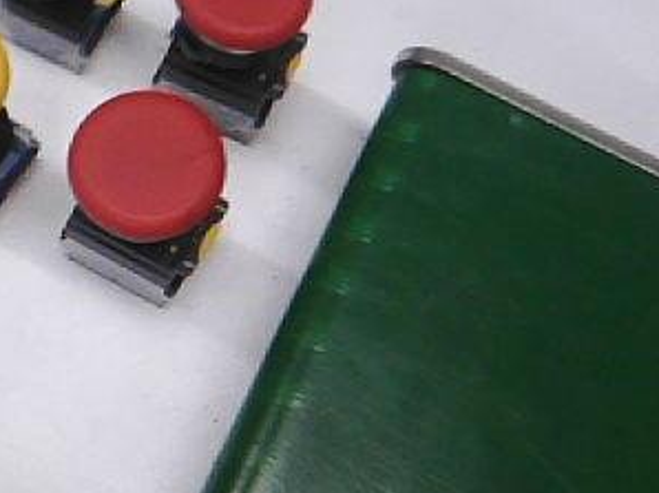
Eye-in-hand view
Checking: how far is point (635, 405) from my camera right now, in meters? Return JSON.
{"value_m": 0.275}
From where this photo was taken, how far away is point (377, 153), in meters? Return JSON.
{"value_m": 0.284}
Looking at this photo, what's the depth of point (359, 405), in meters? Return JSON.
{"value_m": 0.262}
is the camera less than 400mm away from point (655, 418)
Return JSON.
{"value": true}
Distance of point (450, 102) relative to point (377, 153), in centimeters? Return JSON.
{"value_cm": 2.4}
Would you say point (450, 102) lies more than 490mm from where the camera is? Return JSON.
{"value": false}
